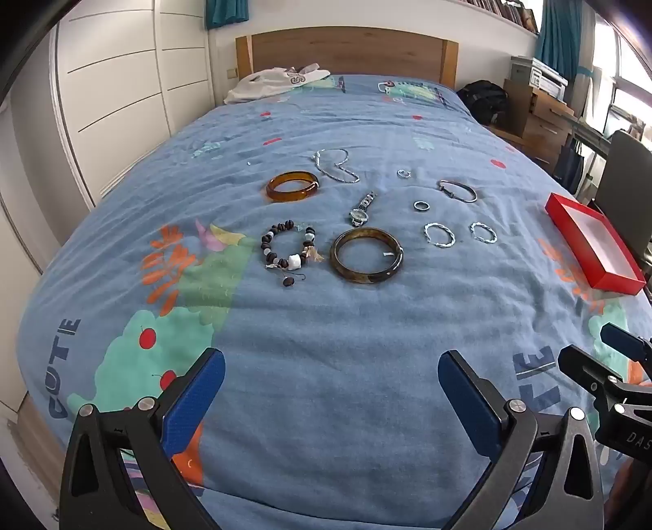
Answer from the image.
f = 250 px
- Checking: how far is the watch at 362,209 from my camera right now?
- 32 centimetres
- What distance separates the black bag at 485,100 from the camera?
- 112 centimetres
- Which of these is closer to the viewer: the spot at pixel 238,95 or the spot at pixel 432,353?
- the spot at pixel 432,353
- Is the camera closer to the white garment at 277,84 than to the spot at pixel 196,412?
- no
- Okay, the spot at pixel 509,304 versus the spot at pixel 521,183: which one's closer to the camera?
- the spot at pixel 509,304
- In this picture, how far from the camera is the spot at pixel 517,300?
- 21 centimetres
